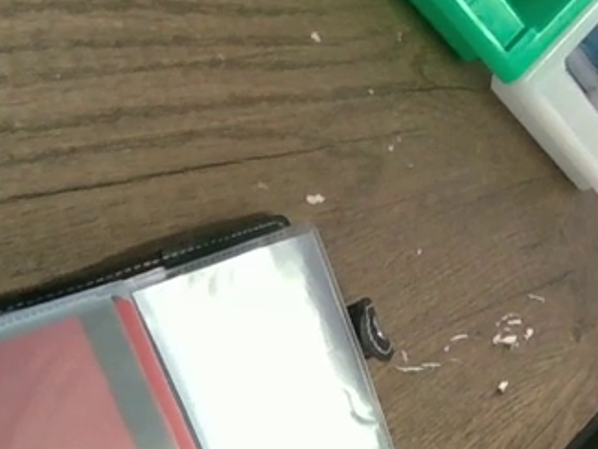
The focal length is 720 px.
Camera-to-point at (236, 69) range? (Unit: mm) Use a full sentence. The point at (236, 69) has a depth from the camera of 285 mm.
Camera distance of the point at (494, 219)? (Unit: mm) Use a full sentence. Measured from the camera, the point at (494, 219) is 371 mm away.
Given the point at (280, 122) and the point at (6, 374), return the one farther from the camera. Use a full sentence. Out of the point at (280, 122) and the point at (6, 374), the one further from the camera is the point at (280, 122).
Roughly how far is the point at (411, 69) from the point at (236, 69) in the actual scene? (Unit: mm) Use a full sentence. The real-world distance between the point at (411, 69) and the point at (236, 69) is approximately 114 mm.
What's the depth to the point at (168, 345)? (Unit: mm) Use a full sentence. The picture puts the point at (168, 345) at a depth of 212 mm.
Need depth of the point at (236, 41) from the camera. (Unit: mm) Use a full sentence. The distance between the lens and the point at (236, 41) is 290 mm.
